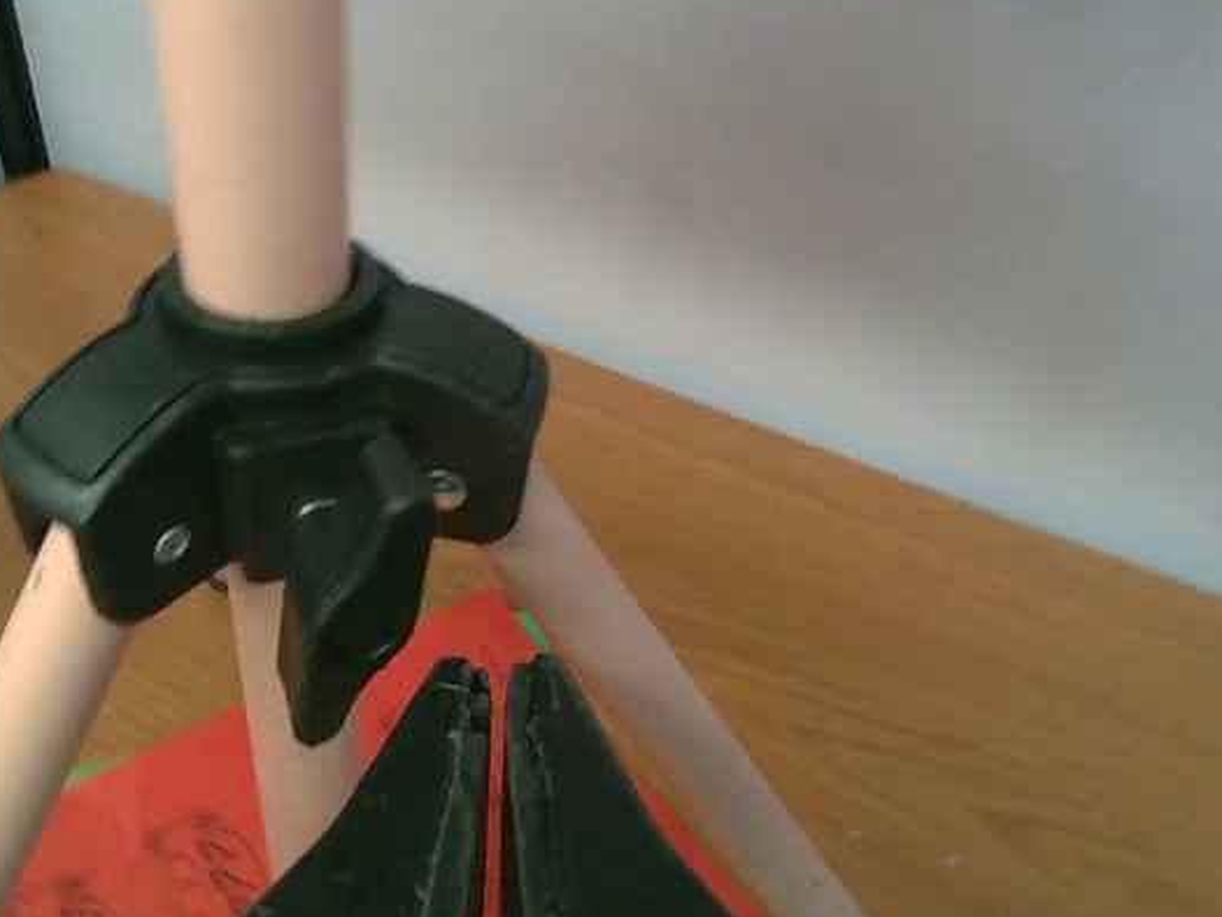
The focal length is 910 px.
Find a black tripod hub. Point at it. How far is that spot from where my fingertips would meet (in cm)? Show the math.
Where the fingertips would meet: pixel (502, 689), depth ≈ 9.6 cm
Black tripod hub: pixel (306, 452), depth ≈ 9.6 cm
Ahead = object depth - fingertip depth = 9.6 - 9.6 = 0.0 cm
Right of the fingertips ≈ -2.1 cm
Down from the fingertips ≈ -2.5 cm
Distance = sqrt(ahead^2 + right^2 + down^2) = sqrt(0.0^2 + (-2.1)^2 + (-2.5)^2) = 3.3 cm
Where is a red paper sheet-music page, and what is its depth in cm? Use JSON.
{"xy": [150, 855], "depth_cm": 31.2}
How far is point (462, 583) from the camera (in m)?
0.427
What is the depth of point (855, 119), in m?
0.439
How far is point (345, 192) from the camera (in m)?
0.100
